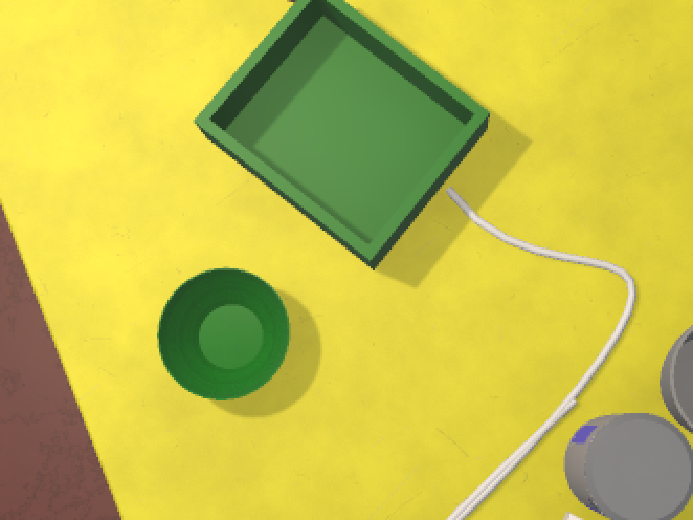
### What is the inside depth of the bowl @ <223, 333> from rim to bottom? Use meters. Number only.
0.03

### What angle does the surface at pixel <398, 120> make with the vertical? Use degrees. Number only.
90

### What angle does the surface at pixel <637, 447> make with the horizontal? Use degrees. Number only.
0

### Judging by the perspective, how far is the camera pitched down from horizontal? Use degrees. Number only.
81

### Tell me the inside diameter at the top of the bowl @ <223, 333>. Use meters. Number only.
0.09

